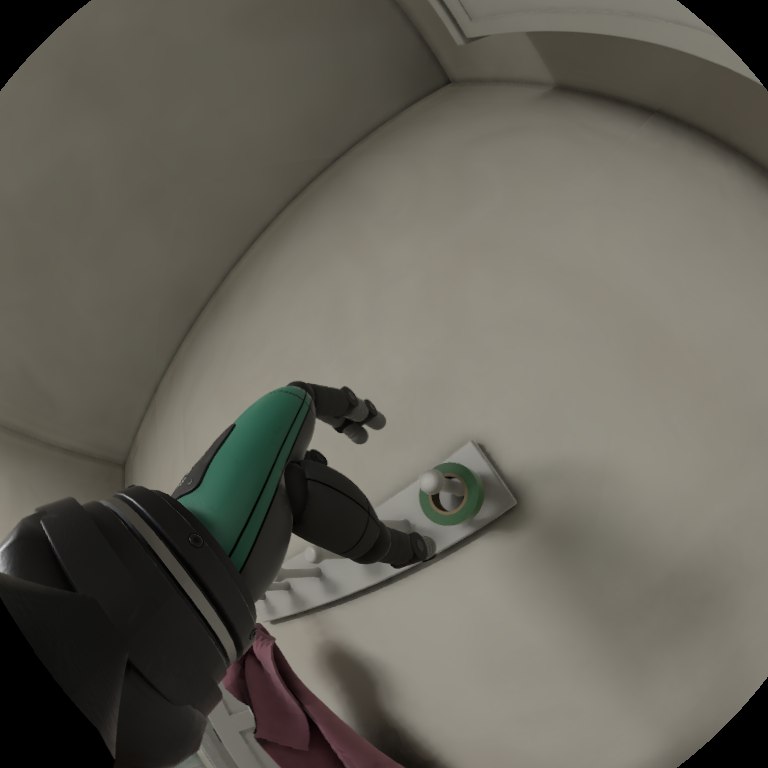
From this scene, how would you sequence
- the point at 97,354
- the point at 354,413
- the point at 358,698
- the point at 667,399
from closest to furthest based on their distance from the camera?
the point at 354,413 → the point at 667,399 → the point at 358,698 → the point at 97,354

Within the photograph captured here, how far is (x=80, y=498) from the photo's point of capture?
96.1cm

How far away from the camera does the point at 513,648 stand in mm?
210

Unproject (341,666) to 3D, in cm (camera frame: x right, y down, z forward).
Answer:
(-6.6, 44.0, 29.8)

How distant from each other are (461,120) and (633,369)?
81.2 cm

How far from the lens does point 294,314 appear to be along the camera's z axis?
0.620m

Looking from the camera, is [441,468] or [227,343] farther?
[227,343]

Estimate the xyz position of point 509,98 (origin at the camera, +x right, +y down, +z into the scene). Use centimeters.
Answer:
(37.4, -85.2, 50.8)

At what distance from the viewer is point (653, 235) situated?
0.821 feet

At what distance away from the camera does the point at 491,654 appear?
21.9 cm

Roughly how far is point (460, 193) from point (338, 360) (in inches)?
15.85

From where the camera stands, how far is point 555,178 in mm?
365

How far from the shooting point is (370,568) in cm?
32.2

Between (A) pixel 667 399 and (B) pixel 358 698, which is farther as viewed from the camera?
(B) pixel 358 698

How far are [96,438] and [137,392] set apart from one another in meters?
0.553

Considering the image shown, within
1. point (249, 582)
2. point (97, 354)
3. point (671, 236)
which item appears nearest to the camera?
point (249, 582)

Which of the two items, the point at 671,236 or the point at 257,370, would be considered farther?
the point at 257,370

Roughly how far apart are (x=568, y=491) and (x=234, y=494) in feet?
1.016

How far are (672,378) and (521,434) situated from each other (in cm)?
20.1

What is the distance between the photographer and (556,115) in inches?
15.77

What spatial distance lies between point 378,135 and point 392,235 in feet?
2.191

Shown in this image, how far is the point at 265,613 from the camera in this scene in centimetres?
38.3

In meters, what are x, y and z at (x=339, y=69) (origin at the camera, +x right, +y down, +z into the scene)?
(-0.158, -1.115, 0.586)
